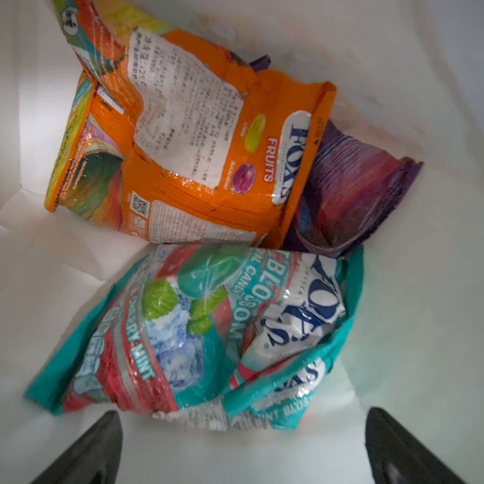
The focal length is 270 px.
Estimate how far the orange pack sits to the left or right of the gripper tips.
Left by 30 mm

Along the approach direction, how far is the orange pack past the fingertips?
~104 mm

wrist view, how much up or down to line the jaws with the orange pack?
Up by 75 mm

